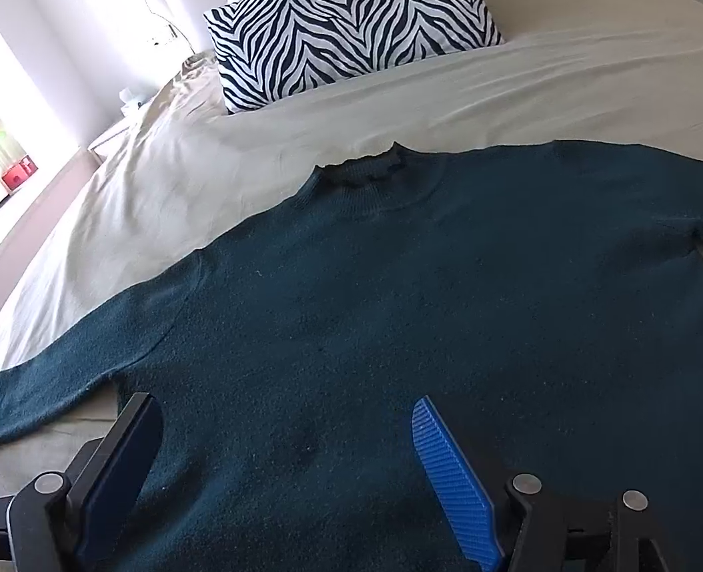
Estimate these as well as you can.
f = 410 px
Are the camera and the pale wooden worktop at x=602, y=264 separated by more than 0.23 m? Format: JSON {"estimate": null}
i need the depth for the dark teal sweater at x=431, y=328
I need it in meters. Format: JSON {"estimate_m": 0.261}
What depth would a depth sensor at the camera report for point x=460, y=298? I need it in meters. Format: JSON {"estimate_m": 0.269}
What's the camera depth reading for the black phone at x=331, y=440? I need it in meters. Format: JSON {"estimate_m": null}
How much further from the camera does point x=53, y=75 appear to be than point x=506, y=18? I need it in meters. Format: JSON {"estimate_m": 0.719}
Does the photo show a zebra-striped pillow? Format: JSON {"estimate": true}
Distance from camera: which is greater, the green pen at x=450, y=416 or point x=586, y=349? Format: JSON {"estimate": null}
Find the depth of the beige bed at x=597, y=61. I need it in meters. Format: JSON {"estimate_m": 0.453}
